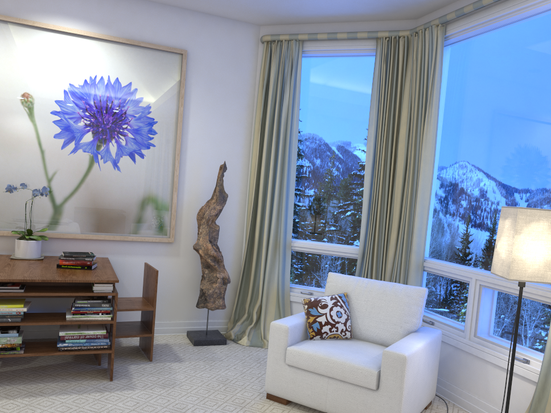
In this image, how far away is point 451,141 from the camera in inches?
131

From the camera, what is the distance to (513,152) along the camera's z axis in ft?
9.39

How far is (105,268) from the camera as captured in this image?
3270 millimetres

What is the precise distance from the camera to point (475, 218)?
10.1 ft

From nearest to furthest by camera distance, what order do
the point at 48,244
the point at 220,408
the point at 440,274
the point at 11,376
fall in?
the point at 220,408 → the point at 11,376 → the point at 440,274 → the point at 48,244

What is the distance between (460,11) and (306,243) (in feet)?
6.29

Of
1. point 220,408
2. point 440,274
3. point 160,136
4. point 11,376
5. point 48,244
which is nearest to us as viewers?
point 220,408

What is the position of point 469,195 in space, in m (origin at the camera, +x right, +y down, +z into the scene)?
(1.21, -0.07, 3.14)

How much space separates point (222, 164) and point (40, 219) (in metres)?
1.35

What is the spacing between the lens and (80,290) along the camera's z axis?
2.88 m

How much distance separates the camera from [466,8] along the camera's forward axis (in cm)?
308

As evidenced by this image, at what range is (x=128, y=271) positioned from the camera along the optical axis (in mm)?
3808

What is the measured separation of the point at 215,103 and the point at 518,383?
111 inches

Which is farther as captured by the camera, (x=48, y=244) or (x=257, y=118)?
(x=257, y=118)

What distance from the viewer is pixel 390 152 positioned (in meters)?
3.68

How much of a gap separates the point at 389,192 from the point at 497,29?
1.25 metres

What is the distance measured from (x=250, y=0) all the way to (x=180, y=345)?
8.27 ft

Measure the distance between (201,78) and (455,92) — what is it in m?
1.87

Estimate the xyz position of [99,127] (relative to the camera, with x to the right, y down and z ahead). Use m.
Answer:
(-1.27, -0.57, 3.67)

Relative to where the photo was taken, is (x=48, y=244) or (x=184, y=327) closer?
(x=48, y=244)

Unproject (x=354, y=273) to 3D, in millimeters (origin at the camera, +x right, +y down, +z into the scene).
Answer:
(605, 515, 3818)

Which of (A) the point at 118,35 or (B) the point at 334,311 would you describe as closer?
(B) the point at 334,311

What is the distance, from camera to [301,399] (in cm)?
270
